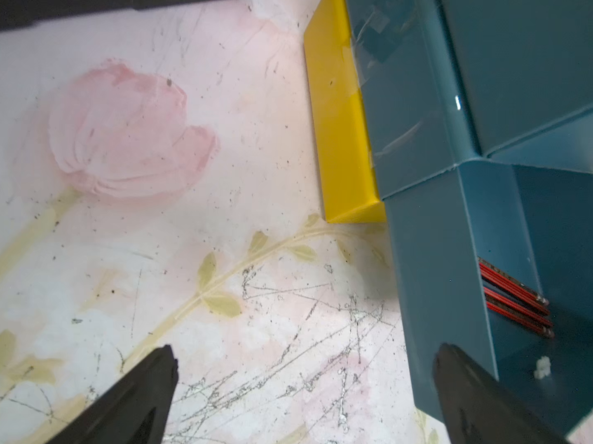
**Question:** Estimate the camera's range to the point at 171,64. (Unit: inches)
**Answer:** Estimated at 9.4 inches.

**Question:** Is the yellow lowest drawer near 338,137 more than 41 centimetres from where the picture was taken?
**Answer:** No.

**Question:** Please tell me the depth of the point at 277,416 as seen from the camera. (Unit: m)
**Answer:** The depth is 0.217 metres.

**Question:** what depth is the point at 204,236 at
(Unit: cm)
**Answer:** Looks like 22.1 centimetres.

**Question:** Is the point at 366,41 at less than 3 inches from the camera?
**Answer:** No.

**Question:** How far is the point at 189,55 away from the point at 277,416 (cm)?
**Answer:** Close to 29.1 centimetres.

